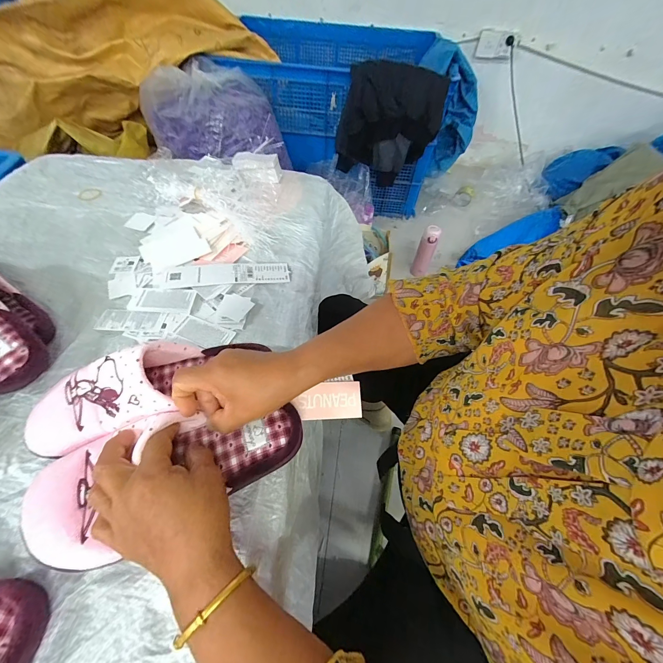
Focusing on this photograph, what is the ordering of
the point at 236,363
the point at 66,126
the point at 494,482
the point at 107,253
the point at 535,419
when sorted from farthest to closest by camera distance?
the point at 66,126
the point at 107,253
the point at 236,363
the point at 494,482
the point at 535,419

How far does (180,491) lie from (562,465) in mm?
269

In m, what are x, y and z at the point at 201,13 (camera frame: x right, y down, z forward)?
(-0.403, -0.985, 0.923)

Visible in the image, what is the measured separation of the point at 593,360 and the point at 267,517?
0.307 metres

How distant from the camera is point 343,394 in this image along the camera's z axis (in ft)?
1.216

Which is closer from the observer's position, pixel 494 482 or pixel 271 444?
pixel 494 482

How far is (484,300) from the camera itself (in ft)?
0.921

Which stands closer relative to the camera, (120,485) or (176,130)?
(120,485)

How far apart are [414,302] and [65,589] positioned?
42.7cm

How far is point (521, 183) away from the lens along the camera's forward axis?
142.8 centimetres

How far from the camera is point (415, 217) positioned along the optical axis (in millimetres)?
1432

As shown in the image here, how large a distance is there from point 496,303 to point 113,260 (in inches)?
22.36

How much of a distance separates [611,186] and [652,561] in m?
1.619

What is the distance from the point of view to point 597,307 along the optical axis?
0.588ft

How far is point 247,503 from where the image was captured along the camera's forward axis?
30.9cm

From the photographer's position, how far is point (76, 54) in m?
0.940

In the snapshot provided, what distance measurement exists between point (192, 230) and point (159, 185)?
0.111 m

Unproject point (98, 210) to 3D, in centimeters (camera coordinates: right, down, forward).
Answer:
(-43.8, -22.6, 55.8)

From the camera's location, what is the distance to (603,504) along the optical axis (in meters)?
0.153

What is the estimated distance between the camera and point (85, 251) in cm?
50.4

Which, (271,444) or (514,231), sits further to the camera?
(514,231)

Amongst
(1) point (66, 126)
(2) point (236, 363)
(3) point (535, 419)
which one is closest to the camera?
(3) point (535, 419)

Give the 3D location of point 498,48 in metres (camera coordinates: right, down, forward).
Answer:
(0.759, -1.283, 1.351)
